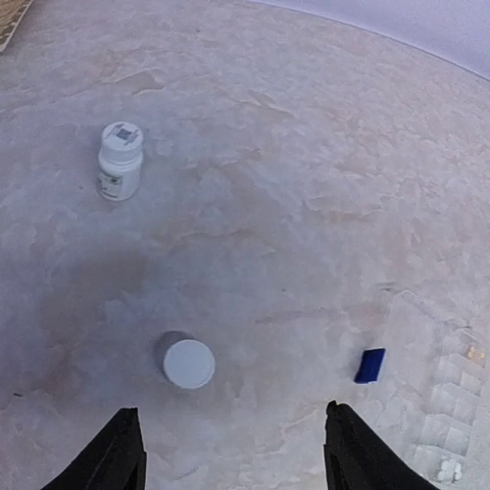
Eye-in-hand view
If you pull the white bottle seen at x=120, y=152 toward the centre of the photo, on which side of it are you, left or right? Right
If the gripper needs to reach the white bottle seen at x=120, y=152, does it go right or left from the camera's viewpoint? Left
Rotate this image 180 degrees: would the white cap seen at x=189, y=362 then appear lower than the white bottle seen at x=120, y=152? No
